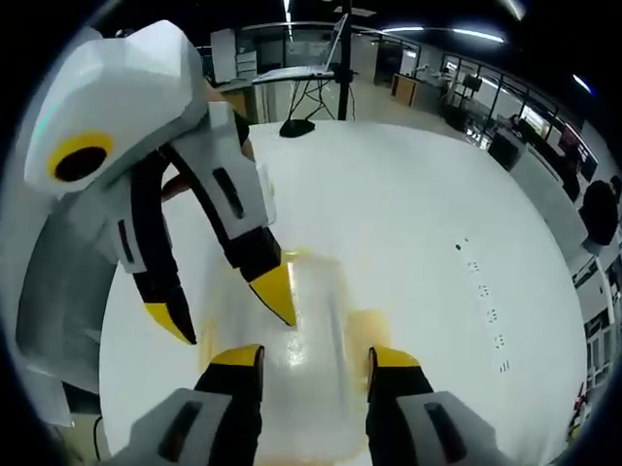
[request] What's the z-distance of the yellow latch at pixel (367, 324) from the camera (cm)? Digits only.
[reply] 21.0
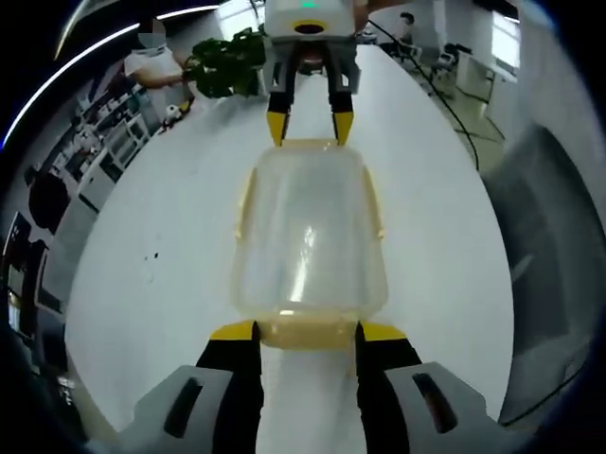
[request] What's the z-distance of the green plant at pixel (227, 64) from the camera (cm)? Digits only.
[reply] 37.9
